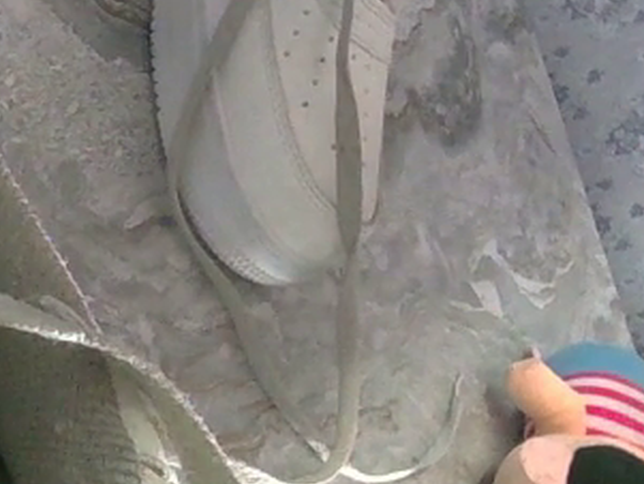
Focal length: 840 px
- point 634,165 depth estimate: 71.6 cm.
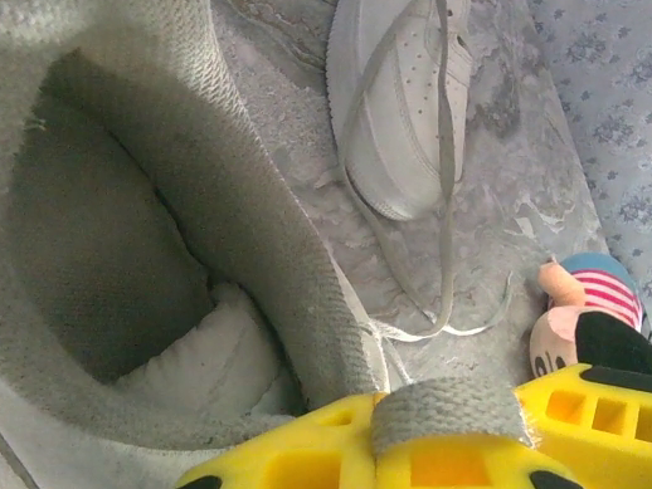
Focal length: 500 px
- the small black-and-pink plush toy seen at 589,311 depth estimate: 36.1 cm.
